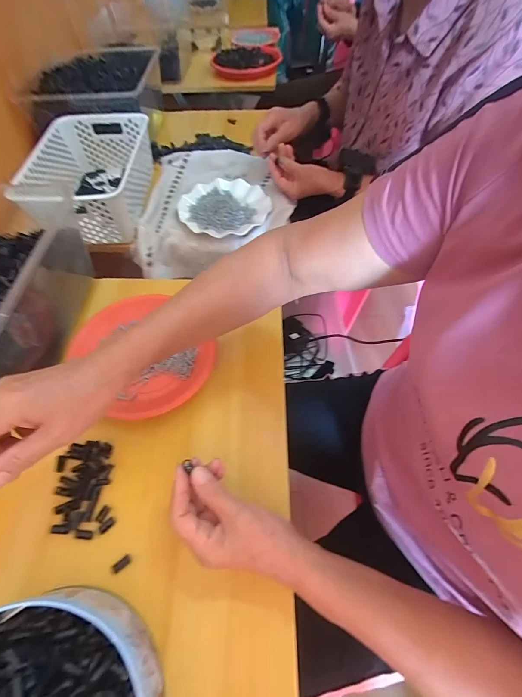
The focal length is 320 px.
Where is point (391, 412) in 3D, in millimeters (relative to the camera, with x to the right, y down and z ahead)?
(163, 81, 414)

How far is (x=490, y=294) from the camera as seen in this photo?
0.210 metres

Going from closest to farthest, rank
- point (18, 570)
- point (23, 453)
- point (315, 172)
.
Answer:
point (23, 453) → point (18, 570) → point (315, 172)

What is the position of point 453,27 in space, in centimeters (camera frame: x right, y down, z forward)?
(27.0, -45.2, 48.3)

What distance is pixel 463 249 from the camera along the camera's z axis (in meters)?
0.233

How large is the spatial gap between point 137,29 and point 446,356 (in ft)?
5.308

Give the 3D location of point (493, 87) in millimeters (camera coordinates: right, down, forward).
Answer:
(332, -375, 493)

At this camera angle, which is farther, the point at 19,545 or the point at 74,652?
the point at 19,545

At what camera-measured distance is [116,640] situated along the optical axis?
0.233 m

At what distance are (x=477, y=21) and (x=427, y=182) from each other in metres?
0.422

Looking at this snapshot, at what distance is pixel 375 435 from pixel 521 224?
0.320 metres

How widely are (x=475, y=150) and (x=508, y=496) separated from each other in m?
0.215

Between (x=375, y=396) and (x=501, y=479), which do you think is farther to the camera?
(x=375, y=396)

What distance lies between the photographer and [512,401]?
8.33 inches

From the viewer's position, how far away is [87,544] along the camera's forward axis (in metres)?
0.318

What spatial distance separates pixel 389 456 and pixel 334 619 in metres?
0.182

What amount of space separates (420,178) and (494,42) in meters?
0.400

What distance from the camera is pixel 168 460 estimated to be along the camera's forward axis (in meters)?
0.394

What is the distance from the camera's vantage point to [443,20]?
484mm

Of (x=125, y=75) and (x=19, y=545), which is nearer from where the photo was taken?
(x=19, y=545)

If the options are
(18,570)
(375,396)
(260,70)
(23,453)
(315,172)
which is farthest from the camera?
(260,70)

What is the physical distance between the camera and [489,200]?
8.17 inches

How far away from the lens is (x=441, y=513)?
272 millimetres
